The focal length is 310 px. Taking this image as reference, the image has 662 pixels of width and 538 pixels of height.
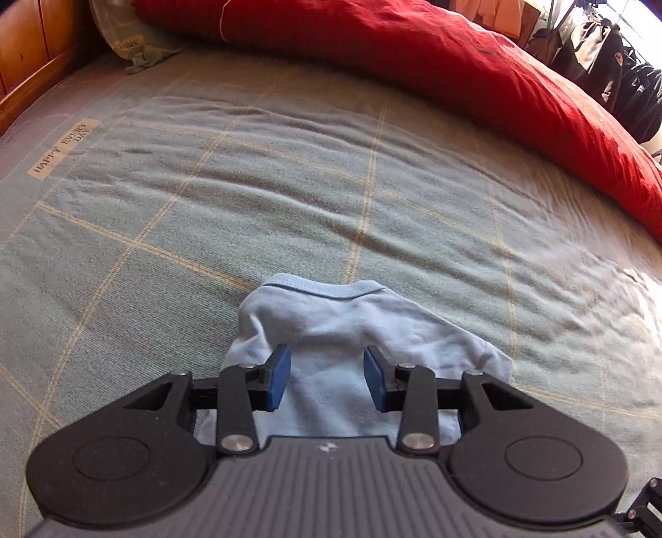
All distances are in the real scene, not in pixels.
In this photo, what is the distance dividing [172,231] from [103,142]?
19.4 centimetres

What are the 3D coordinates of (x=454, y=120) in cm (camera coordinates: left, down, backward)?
(-21.1, -26.8, -43.8)

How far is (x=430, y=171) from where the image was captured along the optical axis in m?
0.335

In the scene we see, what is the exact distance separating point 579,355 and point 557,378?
5.9 cm

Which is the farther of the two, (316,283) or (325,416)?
(316,283)

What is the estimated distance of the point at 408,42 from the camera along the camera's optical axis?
37.1 cm

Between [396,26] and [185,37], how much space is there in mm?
409

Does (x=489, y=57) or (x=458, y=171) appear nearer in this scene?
(x=458, y=171)

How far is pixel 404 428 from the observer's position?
0.210 feet

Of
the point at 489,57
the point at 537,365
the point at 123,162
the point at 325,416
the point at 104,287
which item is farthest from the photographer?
the point at 489,57

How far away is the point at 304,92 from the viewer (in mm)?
384

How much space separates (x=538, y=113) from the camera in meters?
0.395

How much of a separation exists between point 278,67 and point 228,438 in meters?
0.539

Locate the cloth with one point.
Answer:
(331, 323)

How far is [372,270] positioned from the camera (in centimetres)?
24.3

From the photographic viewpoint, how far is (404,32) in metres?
0.366

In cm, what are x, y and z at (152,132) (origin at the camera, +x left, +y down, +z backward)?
(20.5, -17.2, -28.7)

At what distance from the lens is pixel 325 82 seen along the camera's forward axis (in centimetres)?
41.2
